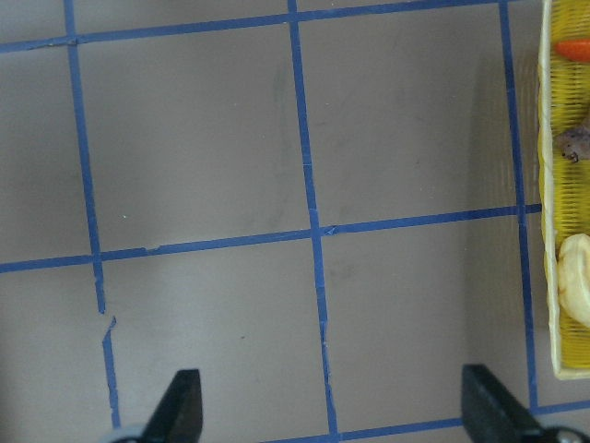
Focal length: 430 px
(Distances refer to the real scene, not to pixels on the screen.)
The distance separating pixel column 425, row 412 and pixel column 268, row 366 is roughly 189 mm.
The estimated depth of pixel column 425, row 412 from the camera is 494 mm.
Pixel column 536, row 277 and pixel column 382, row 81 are 283 mm apart.
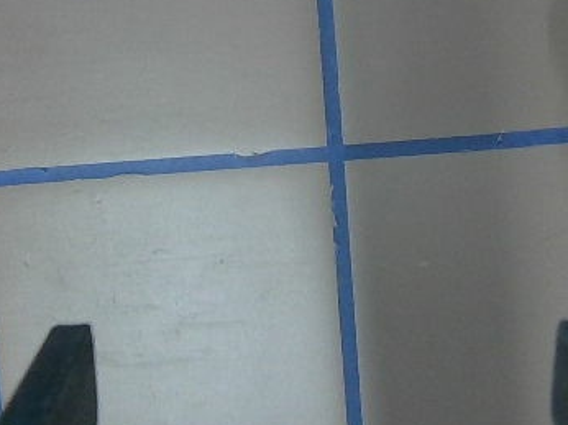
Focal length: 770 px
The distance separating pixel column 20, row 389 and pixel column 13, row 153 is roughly 401 mm.
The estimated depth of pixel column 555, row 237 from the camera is 480 mm.
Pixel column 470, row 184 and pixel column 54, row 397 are 391 mm apart.
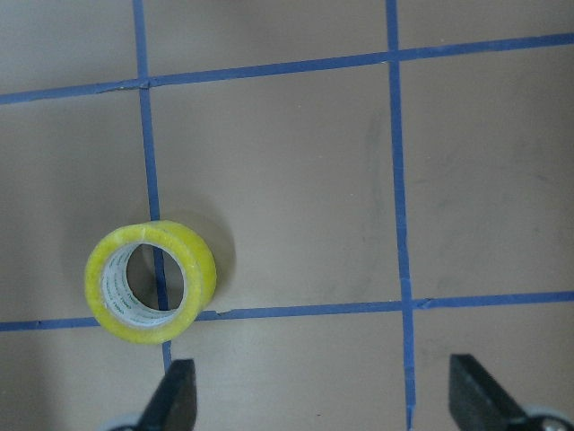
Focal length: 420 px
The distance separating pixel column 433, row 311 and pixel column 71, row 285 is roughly 369 mm.
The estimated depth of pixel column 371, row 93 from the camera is 389 mm.
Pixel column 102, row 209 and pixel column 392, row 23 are 334 mm apart.
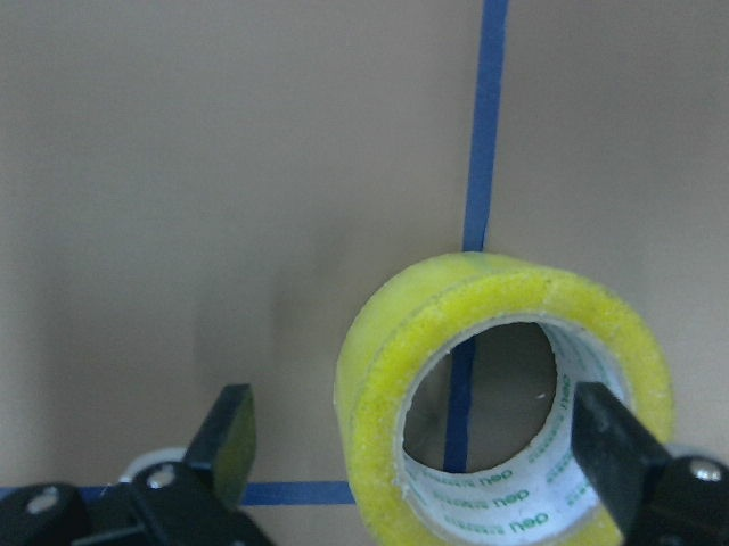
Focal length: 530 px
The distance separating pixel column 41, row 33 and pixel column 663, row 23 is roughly 230 mm.
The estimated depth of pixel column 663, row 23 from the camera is 209 mm.
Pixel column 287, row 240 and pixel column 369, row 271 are 33 mm apart.
